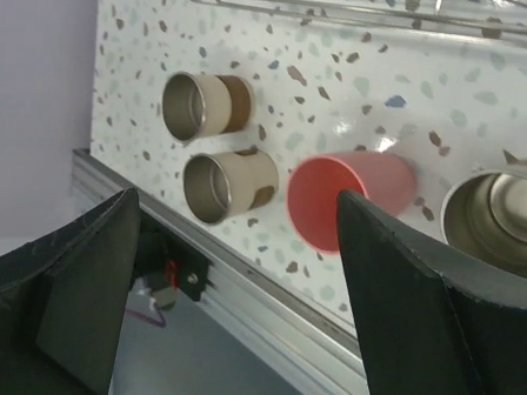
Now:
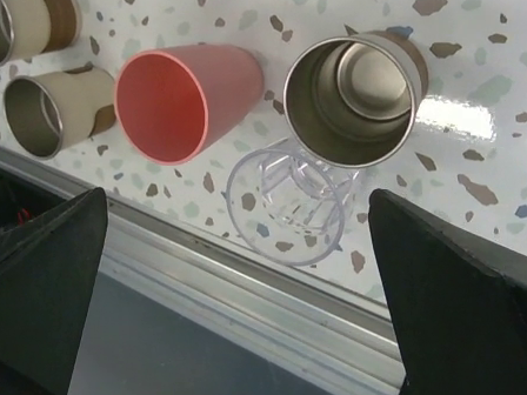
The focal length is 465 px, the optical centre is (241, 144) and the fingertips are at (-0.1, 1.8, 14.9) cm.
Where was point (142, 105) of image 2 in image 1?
[309, 196]
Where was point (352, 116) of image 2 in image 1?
[503, 236]
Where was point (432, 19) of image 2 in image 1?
out of view
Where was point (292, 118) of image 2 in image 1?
[447, 231]
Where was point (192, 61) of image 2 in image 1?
[359, 167]
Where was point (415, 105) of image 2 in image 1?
out of view
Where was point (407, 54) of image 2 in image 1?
out of view
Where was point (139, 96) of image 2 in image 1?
[308, 189]
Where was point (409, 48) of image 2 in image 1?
out of view
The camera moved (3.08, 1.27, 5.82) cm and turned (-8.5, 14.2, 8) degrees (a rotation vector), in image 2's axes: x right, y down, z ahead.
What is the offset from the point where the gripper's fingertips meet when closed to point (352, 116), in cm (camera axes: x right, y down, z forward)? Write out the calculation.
In image 1: (503, 236)
Lens distortion: small
With the camera's turn undone = (503, 236) rotated by (8.5, -14.2, -8) degrees = (370, 135)
Shift in y = 135 - 116 = 19 px
Pixels from centre = 135 - 144 = -9 px
Depth = (focal length · move down - pixels from centre · move ahead) / shift = (465 · 1.27 - (-9) · 5.82) / 19 = (590.55 - (-52.38)) / 19 = 642.93 / 19 = 33.8 cm
Right of the camera = (x - centre x) · depth / focal length = (352 - 241) · 33.8 / 465 = 8.1 cm
Down from the camera = (y - centre y) · depth / focal length = (116 - 144) · 33.8 / 465 = -2.0 cm
Offset = (right, down, depth) - fingertips = (8.1, -2.0, 33.8) - (-0.1, 1.8, 14.9) = (8.2, -3.8, 18.9) cm
If I closed now, would that point be between the fingertips? no
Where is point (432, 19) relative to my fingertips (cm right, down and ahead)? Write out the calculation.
In image 1: out of view, so can't triangulate
Depth by eye ≈ 30.5 cm
Right of the camera ≈ 12.7 cm
Down from the camera ≈ -8.3 cm
Offset = (right, down, depth) - fingertips = (12.7, -8.3, 30.5) - (-0.1, 1.8, 14.9) = (12.8, -10.1, 15.6) cm
If I closed now, would that point be between the fingertips? no
